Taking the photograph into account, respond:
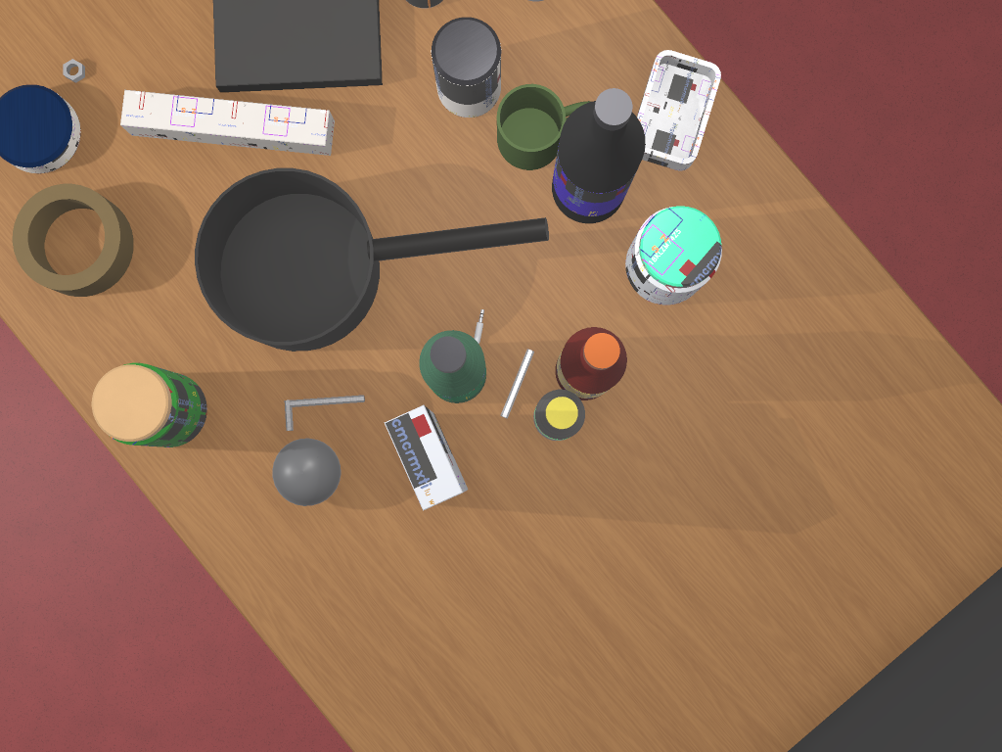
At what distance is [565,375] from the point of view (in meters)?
1.205

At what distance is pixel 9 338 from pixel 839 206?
1.369 meters

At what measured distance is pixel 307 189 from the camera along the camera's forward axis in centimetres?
132.7

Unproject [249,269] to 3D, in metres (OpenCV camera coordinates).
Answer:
(-0.257, -0.108, 1.342)

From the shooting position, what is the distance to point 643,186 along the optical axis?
1352 millimetres

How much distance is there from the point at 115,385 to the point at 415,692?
424 mm

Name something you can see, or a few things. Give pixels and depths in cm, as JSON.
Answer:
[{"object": "bottle", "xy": [453, 366], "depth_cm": 110.8}]

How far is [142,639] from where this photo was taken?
6.913ft

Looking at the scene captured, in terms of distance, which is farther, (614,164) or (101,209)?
(101,209)

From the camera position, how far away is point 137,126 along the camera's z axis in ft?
4.311

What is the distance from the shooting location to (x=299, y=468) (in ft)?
4.153

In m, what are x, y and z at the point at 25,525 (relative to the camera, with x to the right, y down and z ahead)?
(-0.764, 0.240, 2.120)

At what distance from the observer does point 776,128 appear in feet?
7.104

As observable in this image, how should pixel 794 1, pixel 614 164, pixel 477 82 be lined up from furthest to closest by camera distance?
pixel 794 1, pixel 477 82, pixel 614 164

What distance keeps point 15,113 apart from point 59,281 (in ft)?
0.591

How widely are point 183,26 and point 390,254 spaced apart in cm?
35.1

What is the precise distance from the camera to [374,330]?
4.403ft

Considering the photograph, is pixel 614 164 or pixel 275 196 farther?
pixel 275 196
